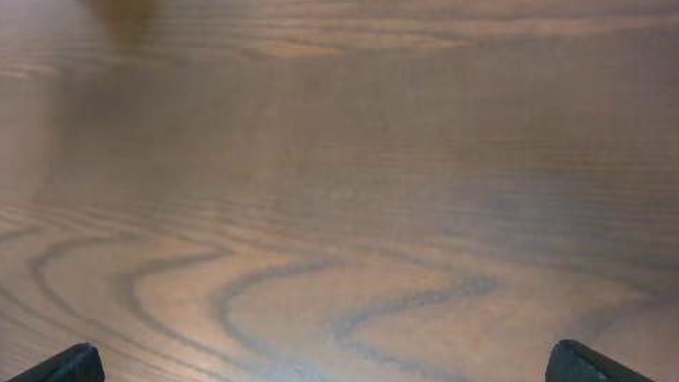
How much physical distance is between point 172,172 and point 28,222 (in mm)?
169

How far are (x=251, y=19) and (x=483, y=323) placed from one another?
343 millimetres

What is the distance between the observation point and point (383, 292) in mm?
303

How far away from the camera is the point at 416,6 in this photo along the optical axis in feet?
1.263

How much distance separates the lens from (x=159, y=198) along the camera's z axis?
1.293ft

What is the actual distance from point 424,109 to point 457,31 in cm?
7.1

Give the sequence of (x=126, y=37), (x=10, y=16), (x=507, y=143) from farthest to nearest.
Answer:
(x=10, y=16), (x=126, y=37), (x=507, y=143)

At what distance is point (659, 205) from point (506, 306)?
0.106 meters

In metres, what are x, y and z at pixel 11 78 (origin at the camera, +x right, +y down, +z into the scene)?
(-0.397, -0.137, 0.537)

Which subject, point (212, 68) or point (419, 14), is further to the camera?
point (212, 68)

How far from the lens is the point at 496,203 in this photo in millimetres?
302

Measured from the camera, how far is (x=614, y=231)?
10.82 inches

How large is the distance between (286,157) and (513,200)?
172 millimetres

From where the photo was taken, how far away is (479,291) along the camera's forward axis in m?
0.285

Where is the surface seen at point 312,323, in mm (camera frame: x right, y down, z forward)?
(-19, 91, 309)

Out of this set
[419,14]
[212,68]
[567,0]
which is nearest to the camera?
[567,0]

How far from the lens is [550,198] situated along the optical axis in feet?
0.963

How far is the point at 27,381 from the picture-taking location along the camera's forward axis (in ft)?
0.233

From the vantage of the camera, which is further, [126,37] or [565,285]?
[126,37]

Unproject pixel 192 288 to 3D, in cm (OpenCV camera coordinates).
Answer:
(-11.5, 7.6, 34.9)

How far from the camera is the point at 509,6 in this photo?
357 millimetres

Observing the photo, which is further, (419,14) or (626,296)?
(419,14)

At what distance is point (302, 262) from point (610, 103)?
0.758 feet
